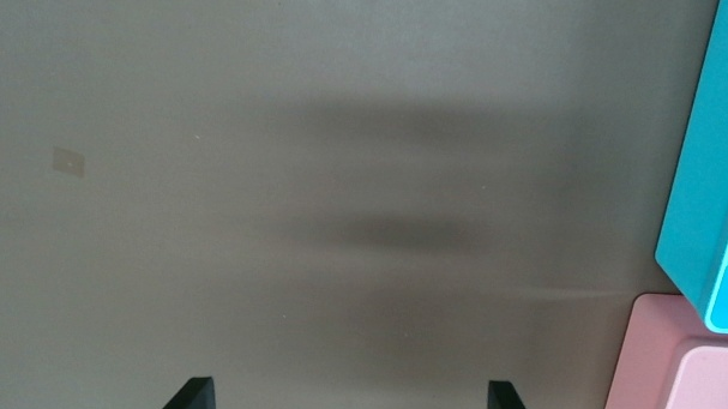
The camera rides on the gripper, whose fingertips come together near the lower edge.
**Question:** Sideways move to line up with the blue bin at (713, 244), please.
**Answer:** Right: 26 cm.

**Question:** Which vertical adjustment, up or down in the camera picture, aims the jaws straight at the blue bin?
**Answer:** Up.

**Question:** How much more must the gripper move forward for its fingers to be level with the blue bin?
**Answer:** 18 cm.

